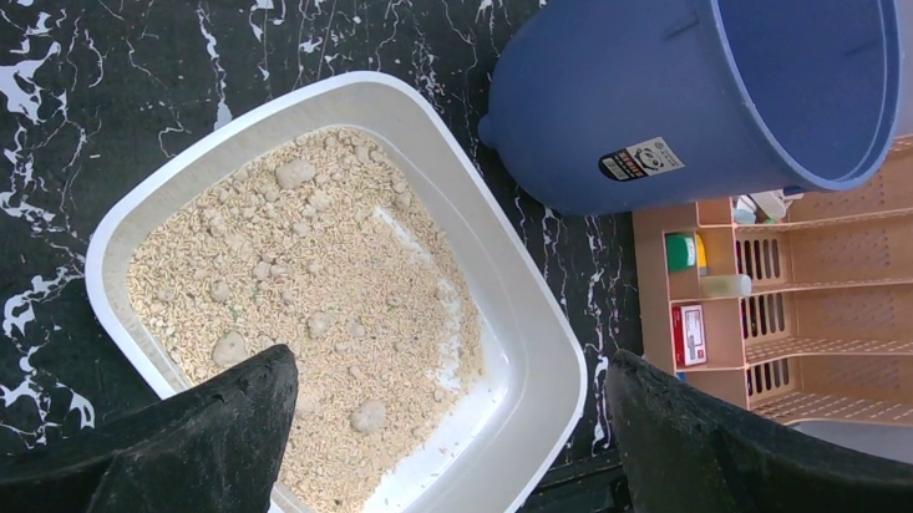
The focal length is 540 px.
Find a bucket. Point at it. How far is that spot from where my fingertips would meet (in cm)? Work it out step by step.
Where the fingertips would meet: pixel (450, 355), depth ≈ 14.9 cm
Bucket: pixel (688, 89), depth ≈ 32.6 cm
Forward = object depth - fingertip depth = 32.6 - 14.9 = 17.7 cm
Right of the fingertips ≈ 14.3 cm
Down from the fingertips ≈ -14.1 cm
Total distance = √(forward² + right² + down²) = √(17.7² + 14.3² + (-14.1)²) = 26.8 cm
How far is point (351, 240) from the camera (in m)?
0.46
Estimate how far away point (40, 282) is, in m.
0.35
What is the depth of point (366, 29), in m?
0.48
